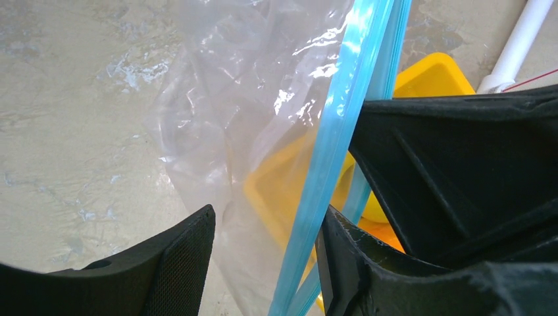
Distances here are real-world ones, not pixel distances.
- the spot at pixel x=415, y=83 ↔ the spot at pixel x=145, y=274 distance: 322 millimetres
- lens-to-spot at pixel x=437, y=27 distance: 350 millimetres
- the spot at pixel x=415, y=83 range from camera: 310 millimetres
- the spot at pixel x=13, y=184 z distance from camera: 301 millimetres
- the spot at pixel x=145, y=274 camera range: 68 millimetres
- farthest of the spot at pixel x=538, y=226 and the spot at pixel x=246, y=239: the spot at pixel x=246, y=239
